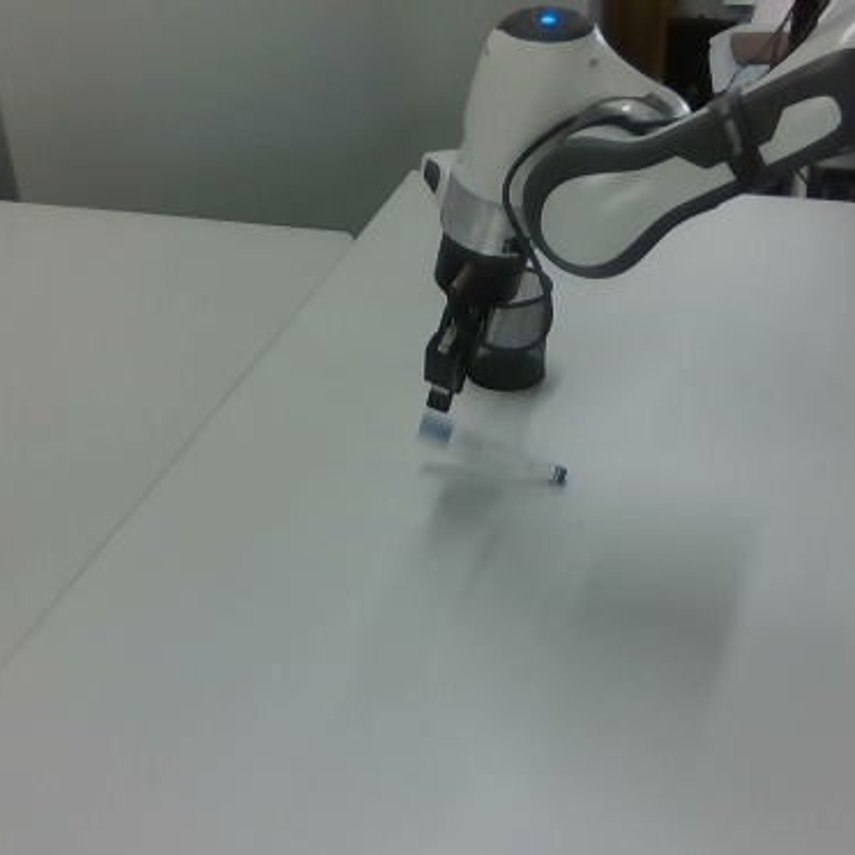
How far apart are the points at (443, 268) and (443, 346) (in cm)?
6.4
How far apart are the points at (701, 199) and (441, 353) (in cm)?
28.3
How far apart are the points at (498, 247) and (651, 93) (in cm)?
16.3
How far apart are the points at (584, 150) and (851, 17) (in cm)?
18.5
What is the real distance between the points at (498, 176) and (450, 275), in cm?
10.6
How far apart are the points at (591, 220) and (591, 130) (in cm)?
7.3
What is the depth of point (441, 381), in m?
1.221
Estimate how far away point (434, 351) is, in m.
1.179
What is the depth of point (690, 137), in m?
0.934
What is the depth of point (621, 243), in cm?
98.3
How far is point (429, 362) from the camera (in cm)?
119.8
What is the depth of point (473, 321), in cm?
119.7
